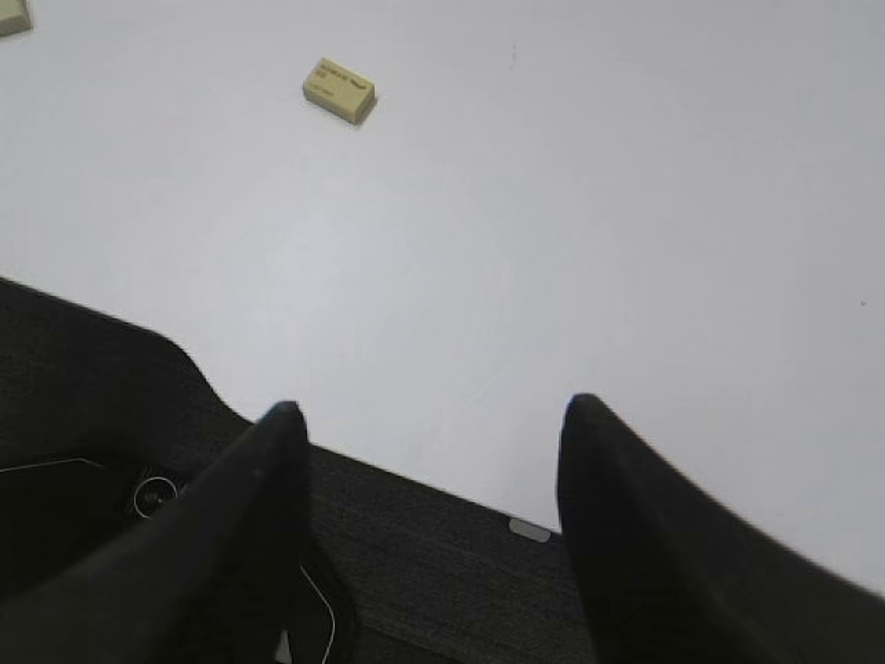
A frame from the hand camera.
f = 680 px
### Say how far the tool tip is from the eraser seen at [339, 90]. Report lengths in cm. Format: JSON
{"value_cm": 27.2}

